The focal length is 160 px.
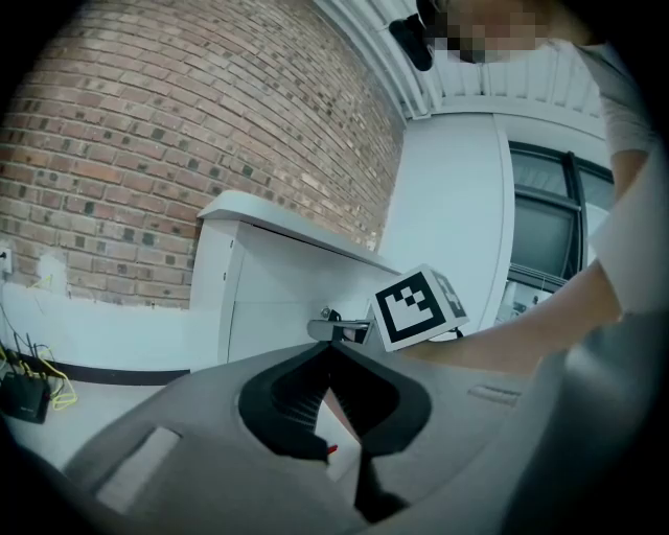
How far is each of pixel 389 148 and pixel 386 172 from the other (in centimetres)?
26.5

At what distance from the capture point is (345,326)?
183 mm

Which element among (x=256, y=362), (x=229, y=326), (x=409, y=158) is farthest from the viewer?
(x=409, y=158)

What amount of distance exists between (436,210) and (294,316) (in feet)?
5.055

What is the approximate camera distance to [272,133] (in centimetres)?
57.2

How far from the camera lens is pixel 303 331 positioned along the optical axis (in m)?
0.226

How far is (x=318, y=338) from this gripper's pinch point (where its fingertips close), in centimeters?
11.6

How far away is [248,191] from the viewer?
0.588 meters

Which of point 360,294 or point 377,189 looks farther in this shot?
point 377,189

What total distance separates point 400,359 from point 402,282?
0.081 metres

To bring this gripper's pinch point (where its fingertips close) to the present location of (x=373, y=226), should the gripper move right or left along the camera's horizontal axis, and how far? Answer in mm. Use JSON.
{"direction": "right", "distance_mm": 401}

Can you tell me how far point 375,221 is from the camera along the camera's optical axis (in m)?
1.384

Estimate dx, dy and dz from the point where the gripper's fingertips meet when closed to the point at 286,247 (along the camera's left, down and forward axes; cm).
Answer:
(5.4, -7.2, 6.3)

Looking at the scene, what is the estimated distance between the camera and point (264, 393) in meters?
0.047

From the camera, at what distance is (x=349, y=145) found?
924 mm

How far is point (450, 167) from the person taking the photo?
115.6cm

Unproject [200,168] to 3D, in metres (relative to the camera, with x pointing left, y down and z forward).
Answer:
(0.468, -0.349, 0.429)

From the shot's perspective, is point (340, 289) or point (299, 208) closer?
point (340, 289)

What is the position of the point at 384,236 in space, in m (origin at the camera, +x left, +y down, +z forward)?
(-0.560, -0.277, 1.524)

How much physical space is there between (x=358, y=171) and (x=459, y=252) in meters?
1.026

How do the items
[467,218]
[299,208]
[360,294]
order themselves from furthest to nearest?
[467,218]
[299,208]
[360,294]

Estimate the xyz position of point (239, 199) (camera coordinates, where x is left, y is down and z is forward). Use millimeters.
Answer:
(50, -37, 79)

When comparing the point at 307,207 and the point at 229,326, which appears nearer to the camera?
the point at 229,326

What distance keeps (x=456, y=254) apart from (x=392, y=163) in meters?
1.071

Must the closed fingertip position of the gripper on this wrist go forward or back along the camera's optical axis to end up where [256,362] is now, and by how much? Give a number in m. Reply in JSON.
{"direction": "back", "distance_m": 0.039}

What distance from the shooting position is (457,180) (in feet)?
3.642

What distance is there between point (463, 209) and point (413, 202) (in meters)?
0.467
